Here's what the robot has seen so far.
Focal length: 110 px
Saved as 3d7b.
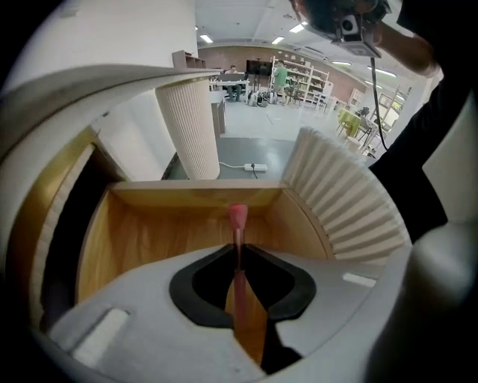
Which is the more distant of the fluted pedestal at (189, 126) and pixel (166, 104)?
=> the fluted pedestal at (189, 126)
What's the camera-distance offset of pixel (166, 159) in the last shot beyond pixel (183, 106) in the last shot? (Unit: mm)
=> 520 mm
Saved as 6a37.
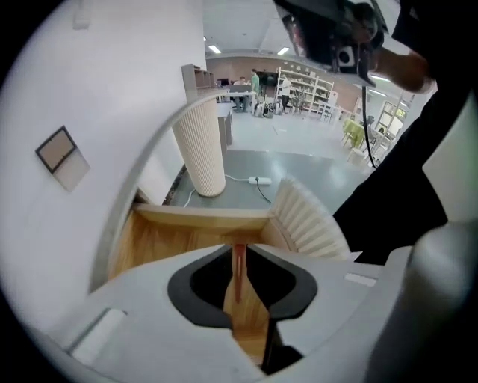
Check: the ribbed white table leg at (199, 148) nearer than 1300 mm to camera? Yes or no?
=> yes
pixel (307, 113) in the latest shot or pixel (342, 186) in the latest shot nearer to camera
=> pixel (342, 186) in the latest shot
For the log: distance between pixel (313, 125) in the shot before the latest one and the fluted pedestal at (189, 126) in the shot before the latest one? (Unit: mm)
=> 3263 mm
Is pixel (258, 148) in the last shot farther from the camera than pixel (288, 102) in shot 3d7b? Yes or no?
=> no
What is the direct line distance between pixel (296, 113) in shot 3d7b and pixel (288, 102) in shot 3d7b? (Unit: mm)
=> 1313 mm
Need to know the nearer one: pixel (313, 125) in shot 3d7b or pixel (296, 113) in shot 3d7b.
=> pixel (313, 125) in shot 3d7b
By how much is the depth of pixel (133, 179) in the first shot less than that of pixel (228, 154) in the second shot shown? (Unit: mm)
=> 807 mm
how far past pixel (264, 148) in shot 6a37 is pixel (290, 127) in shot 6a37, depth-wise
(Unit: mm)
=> 739 mm
